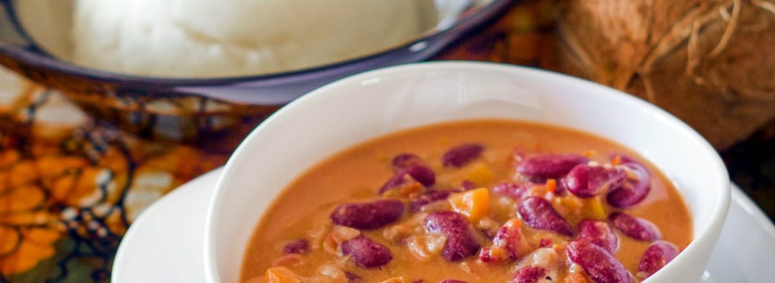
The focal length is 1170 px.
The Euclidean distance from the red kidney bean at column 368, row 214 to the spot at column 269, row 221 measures 2.5 centimetres.
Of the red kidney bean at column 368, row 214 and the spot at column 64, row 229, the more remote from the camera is the spot at column 64, row 229.
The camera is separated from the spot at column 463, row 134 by 30.6 centimetres.
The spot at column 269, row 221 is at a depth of 27.7 centimetres.
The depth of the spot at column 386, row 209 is 27.1 centimetres.
